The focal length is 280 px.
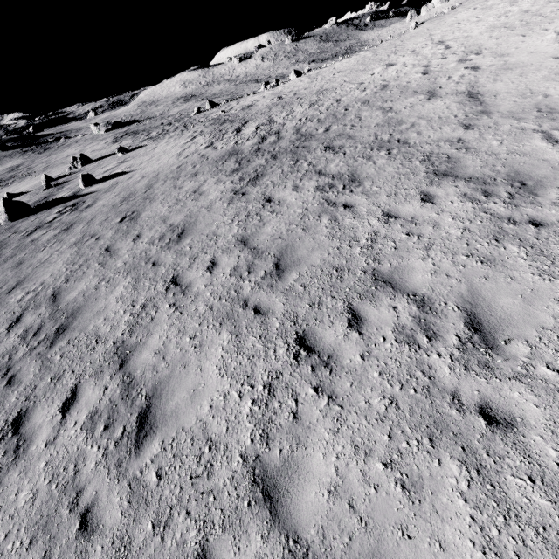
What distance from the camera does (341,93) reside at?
18188 mm

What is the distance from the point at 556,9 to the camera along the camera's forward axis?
44.9 feet

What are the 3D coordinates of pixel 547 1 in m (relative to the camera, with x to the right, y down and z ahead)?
(14.19, -14.74, 14.81)

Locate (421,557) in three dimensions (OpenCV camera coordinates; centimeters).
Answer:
(152, 298, 299)

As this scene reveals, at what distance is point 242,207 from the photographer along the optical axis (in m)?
9.55

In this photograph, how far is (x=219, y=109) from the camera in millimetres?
39250

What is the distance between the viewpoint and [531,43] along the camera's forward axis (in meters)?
12.2

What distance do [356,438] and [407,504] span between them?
858mm

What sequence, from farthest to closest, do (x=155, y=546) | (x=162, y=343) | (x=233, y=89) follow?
(x=233, y=89)
(x=162, y=343)
(x=155, y=546)

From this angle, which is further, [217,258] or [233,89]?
[233,89]

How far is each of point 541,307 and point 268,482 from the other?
4899mm

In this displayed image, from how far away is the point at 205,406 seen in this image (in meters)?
4.79

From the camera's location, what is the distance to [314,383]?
180 inches

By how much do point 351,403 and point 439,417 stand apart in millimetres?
1169

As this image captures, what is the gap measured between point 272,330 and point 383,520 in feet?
10.5

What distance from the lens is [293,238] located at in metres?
7.52

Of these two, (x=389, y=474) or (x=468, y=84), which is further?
(x=468, y=84)

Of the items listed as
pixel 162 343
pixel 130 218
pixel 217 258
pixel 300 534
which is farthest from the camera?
pixel 130 218

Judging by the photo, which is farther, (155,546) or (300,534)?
(155,546)

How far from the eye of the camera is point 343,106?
1544 centimetres

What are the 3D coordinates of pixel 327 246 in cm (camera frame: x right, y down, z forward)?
(118, -81, 692)

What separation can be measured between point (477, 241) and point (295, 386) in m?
4.66

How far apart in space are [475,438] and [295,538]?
8.37ft
